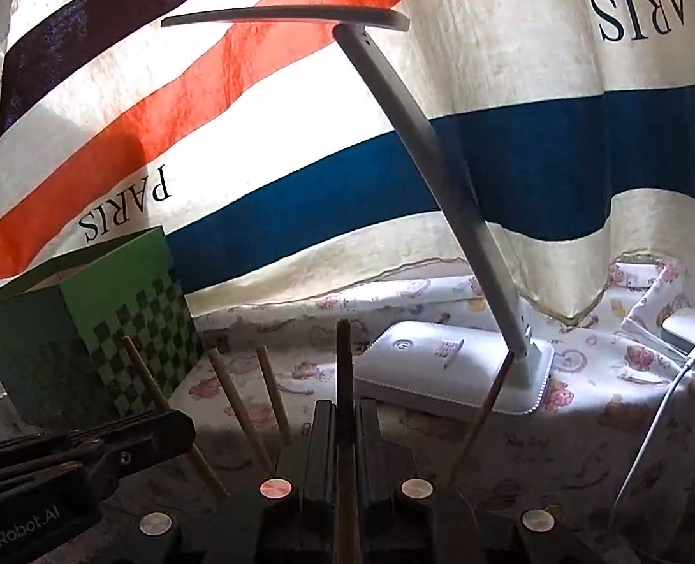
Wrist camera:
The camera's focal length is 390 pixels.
closer one? the surface at (x=270, y=9) / the surface at (x=287, y=232)
a: the surface at (x=270, y=9) b: the surface at (x=287, y=232)
a: the surface at (x=270, y=9)
Estimate the distance between the camera and the surface at (x=672, y=399).
a: 0.093 metres b: 0.045 metres c: 0.192 metres d: 0.397 metres
c: 0.192 metres
does the surface at (x=299, y=204) exceed 0.2 metres in distance from the camera
a: Yes b: No
a: Yes
